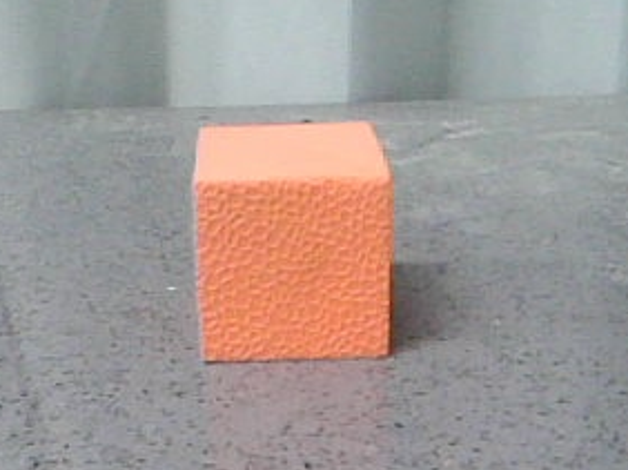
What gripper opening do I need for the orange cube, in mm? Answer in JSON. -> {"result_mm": 59}
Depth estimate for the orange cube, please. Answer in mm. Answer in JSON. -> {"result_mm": 330}
